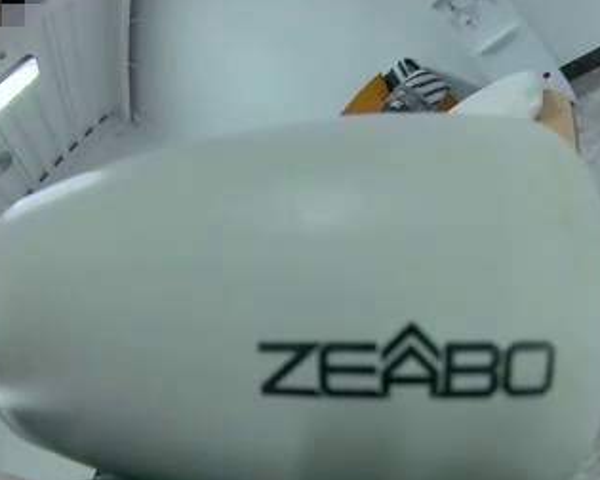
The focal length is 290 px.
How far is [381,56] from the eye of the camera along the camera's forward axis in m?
1.643

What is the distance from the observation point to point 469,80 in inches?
57.52

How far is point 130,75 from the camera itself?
2.720m

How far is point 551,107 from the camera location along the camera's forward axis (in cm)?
35.9

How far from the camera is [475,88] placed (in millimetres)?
1467

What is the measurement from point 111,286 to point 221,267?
2.1 cm

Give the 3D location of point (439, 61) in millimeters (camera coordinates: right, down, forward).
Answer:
(748, -1054, 1489)

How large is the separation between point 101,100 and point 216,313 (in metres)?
3.779

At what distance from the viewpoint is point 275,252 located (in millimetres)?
38

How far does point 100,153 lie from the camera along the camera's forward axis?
9.715ft

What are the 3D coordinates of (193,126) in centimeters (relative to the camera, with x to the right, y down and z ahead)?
(-107.7, -117.5, 292.5)

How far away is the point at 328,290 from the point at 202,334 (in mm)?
19

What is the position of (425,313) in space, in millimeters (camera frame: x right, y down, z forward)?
(15, 8, 31)

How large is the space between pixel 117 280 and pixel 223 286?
0.067 feet

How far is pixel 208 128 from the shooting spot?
9.336 ft

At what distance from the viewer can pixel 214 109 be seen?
2630 millimetres
